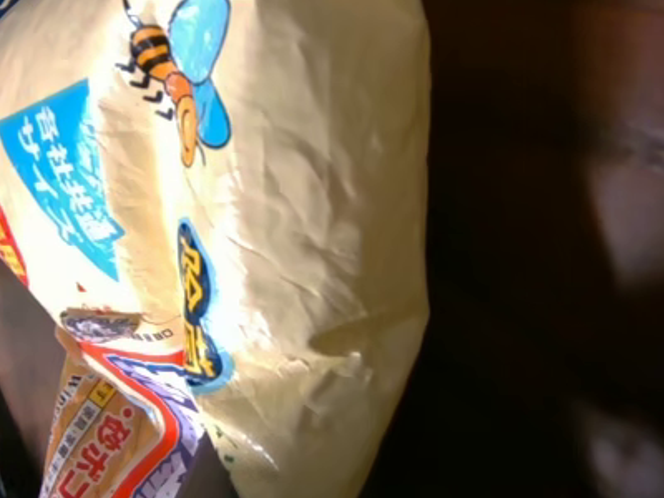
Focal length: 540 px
- depth reading for the spot at (541, 224): 0.066 m.
- spatial distance the spot at (380, 216) to the spot at (470, 98): 0.020 m.
- distance camera to the spot at (37, 321): 0.317 m.
- the spot at (371, 95) distance to camera: 0.060 m.
- Distance (the spot at (541, 224), the spot at (371, 95)): 0.025 m.
